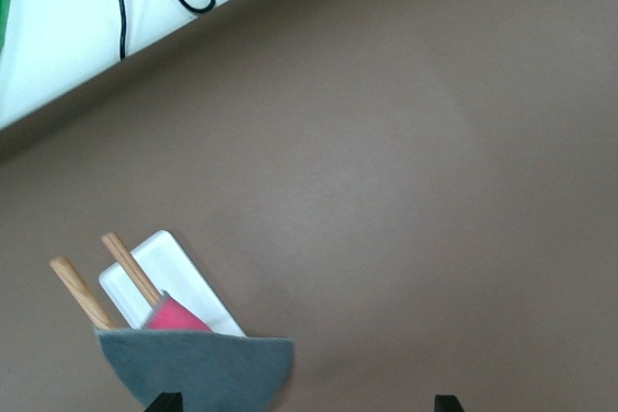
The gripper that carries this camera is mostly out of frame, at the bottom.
- Left or right: which way must the jaws travel to line up with the pink cloth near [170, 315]?
- Left
- Estimate how far from the lens the pink cloth is.
- 477 mm
